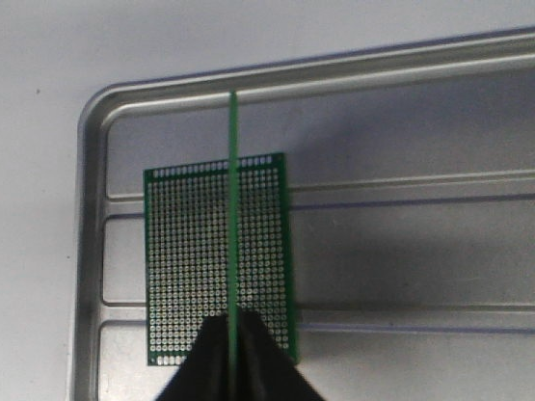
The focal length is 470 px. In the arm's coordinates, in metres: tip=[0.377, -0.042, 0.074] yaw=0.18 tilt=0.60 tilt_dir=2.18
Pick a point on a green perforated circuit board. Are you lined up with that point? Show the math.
Green perforated circuit board: pixel (260, 231)
Where the gripper would land, going straight down: (281, 334)
Error right in the picture ≈ -0.006 m
Error up in the picture ≈ 0.039 m
Picture right, in the arm's axes = (cos(yaw), sin(yaw)) = (cos(0.18), sin(0.18)) = (0.984, 0.179)
Picture up, in the arm's axes = (-sin(yaw), cos(yaw)) = (-0.179, 0.984)
Move = error right · picture right + error up · picture up = -0.006 · (0.984, 0.179) + 0.039 · (-0.179, 0.984) = (-0.013, 0.037) m
Goal = tip + move = (0.377, -0.042) + (-0.013, 0.037) = (0.364, -0.005) m
Length of the move = √((-0.013)² + 0.037²) = 0.039 m
Lined up (within 0.02 m)? 0.039 ≥ 0.02, so no
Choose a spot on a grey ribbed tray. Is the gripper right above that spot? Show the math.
Grey ribbed tray: pixel (87, 290)
Where the gripper would land, going straight down: (281, 334)
Error right in the picture ≈ -0.082 m
Error up in the picture ≈ 0.018 m
Picture right, in the arm's axes = (cos(yaw), sin(yaw)) = (cos(0.18), sin(0.18)) = (0.984, 0.179)
Picture up, in the arm's axes = (-sin(yaw), cos(yaw)) = (-0.179, 0.984)
Move = error right · picture right + error up · picture up = -0.082 · (0.984, 0.179) + 0.018 · (-0.179, 0.984) = (-0.084, 0.003) m
Goal = tip + move = (0.377, -0.042) + (-0.084, 0.003) = (0.293, -0.039) m
Length of the move = √((-0.084)² + 0.003²) = 0.084 m
Lined up (within 0.02 m)? 0.084 ≥ 0.02, so no
